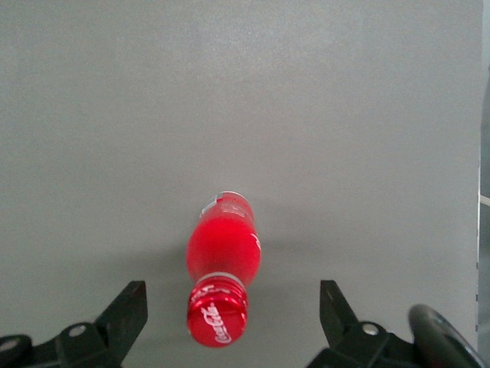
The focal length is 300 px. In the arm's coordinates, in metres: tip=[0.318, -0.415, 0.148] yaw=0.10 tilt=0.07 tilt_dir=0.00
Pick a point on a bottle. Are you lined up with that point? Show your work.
Bottle: at (223, 247)
Spot straight below the gripper: (230, 285)
Error right in the picture: about -0.003 m
Error up in the picture: about 0.012 m
Picture right, in the arm's axes = (cos(yaw), sin(yaw)) = (cos(0.10), sin(0.10)) = (0.995, 0.100)
Picture up, in the arm's axes = (-sin(yaw), cos(yaw)) = (-0.100, 0.995)
Move = error right * picture right + error up * picture up = -0.003 * (0.995, 0.100) + 0.012 * (-0.100, 0.995) = (-0.004, 0.012) m
Goal = tip + move = (0.318, -0.415) + (-0.004, 0.012) = (0.314, -0.403) m
Length of the move = sqrt((-0.004)^2 + 0.012^2) = 0.013 m
Lined up (within 0.02 m)? 0.013 < 0.02, so yes
